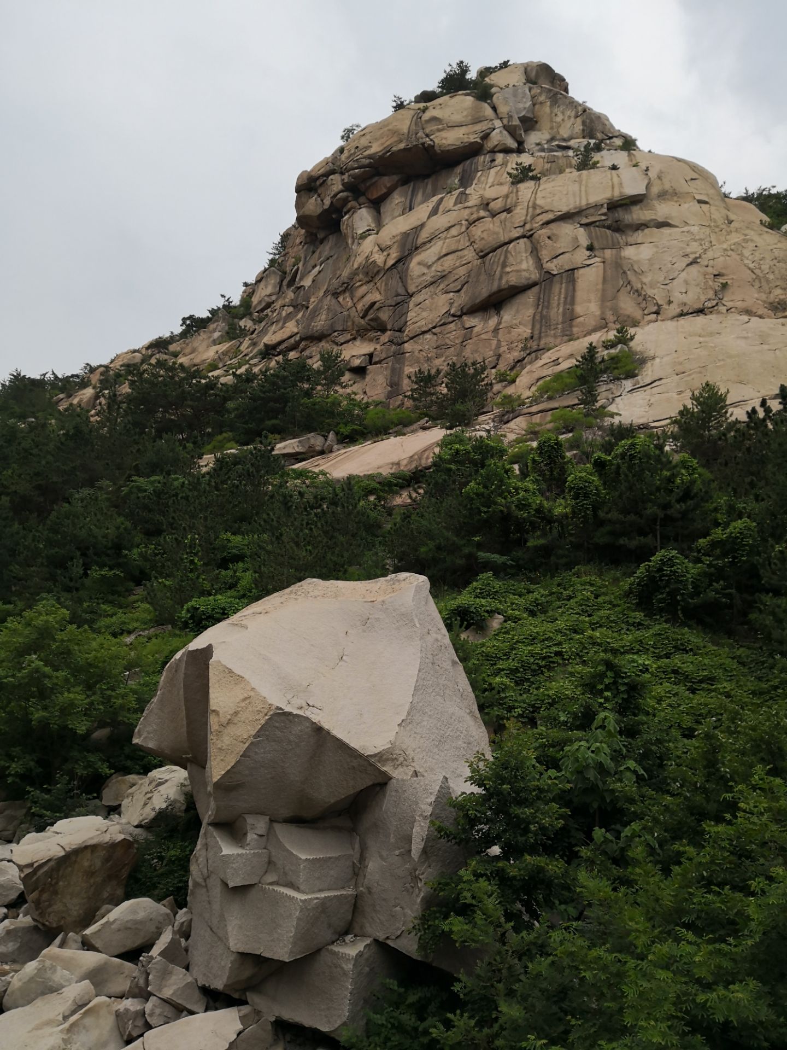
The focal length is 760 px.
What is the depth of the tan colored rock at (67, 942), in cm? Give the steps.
Edges: (49, 945), (84, 948)
True size ≈ 33.7 cm
Size in the image = sqrt((84 - 49)^2 + (948 - 945)^2) = 35 px
Distance = focal length * true size / size in the image = 760 * 33.7 / 35 = 731.8 cm
